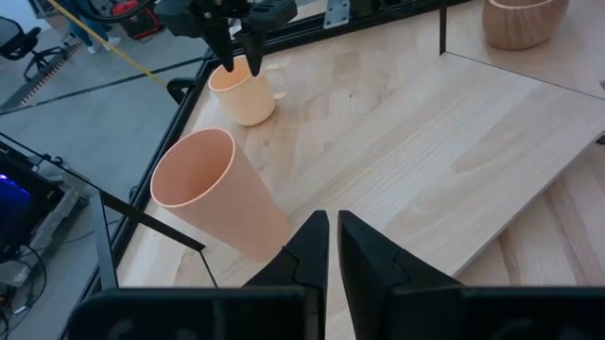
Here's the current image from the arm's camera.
### At what distance from the camera does the tan mug seen at (x=244, y=93) appear in cm?
46.7 cm.

### Must the end effector translate rightward to align with the tan mug seen at (x=244, y=93)? True or false?
False.

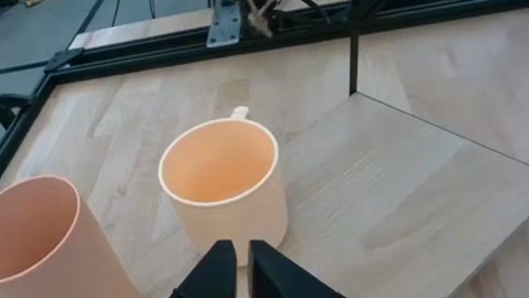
### At what distance from the camera does the tan mug seen at (x=45, y=215) appear in cm?
27.4 cm.

### Must the end effector translate rightward to align with the tan mug seen at (x=45, y=215)? True or false?
False.

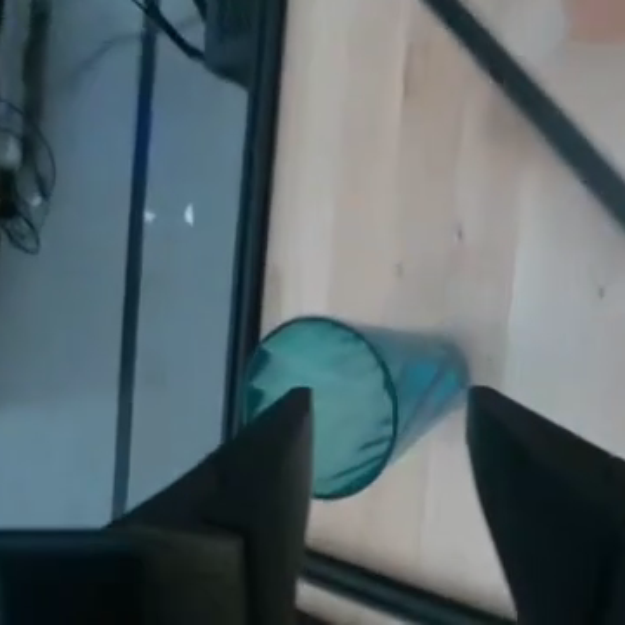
### At what distance from the camera does the teal tumbler seen at (x=396, y=375) appear in cm?
26.9 cm.

### Must the end effector translate rightward to align with the teal tumbler seen at (x=396, y=375)? True or false?
True.

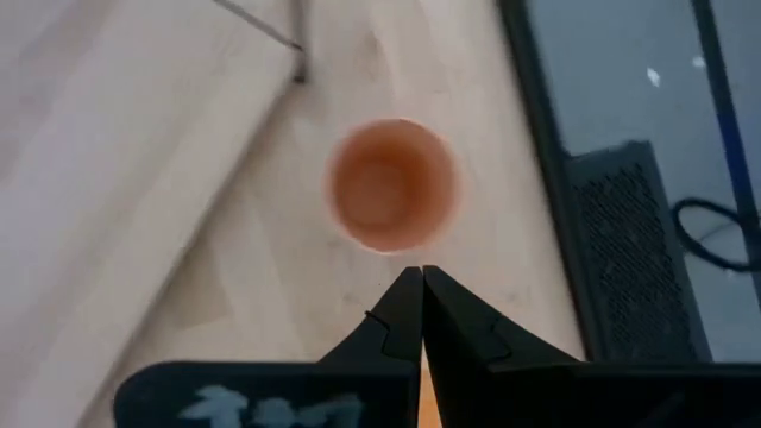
### At what distance from the camera does the orange cup seen at (x=392, y=176) appear in cm?
33.4 cm.

